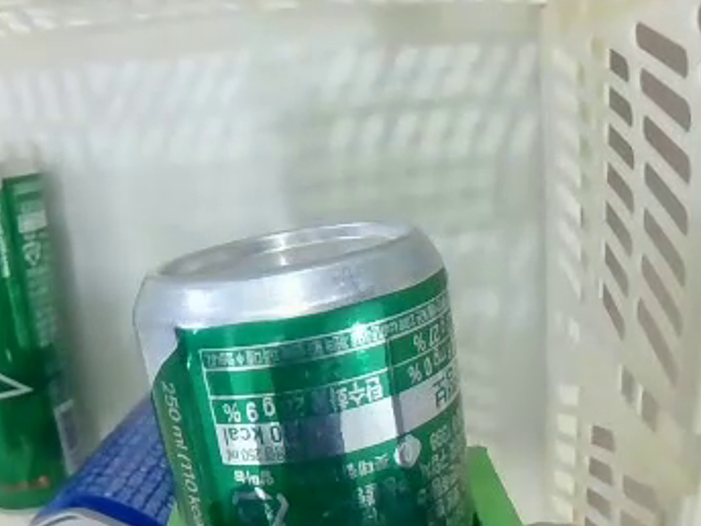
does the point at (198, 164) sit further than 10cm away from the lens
Yes
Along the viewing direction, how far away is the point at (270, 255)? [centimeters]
Looks like 10.9cm.
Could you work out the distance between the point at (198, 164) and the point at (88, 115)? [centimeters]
Looks like 4.6cm.
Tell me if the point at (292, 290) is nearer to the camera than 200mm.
Yes
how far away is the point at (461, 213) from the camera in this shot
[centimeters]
About 25.7cm.
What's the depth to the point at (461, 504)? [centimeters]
It's about 11.5cm away.
